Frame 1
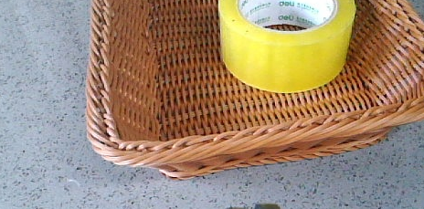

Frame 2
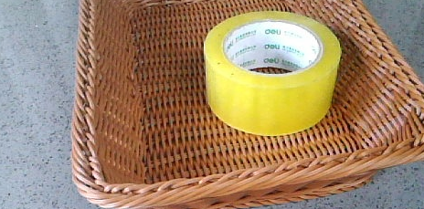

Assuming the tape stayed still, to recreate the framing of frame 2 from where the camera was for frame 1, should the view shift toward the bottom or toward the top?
Toward the top.

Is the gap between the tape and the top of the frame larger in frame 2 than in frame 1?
Yes.

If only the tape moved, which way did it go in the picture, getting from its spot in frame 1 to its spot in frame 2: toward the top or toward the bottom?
Toward the bottom.

